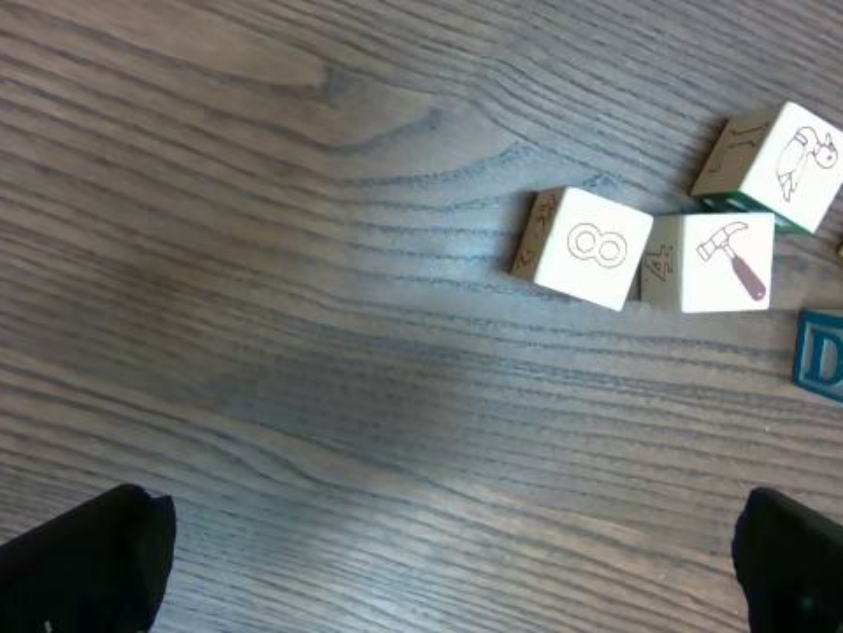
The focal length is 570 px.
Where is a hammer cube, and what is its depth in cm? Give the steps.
Position in the image: (706, 257)
Edges: (707, 215), (707, 312)
Size in the image = 312 − 215 = 97 px
True size ≈ 2.9 cm
Distance = focal length × true size ÷ size in the image = 570 × 2.9 ÷ 97 = 17.0 cm
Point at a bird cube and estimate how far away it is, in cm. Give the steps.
Position in the image: (782, 157)
Edges: (718, 139), (831, 200)
Size in the image = √((831 − 718)² + (200 − 139)²) = 128 px
True size ≈ 3.9 cm
Distance = focal length × true size ÷ size in the image = 570 × 3.9 ÷ 128 = 17.4 cm
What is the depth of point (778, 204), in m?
0.173
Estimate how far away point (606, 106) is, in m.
0.193
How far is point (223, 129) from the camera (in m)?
0.180
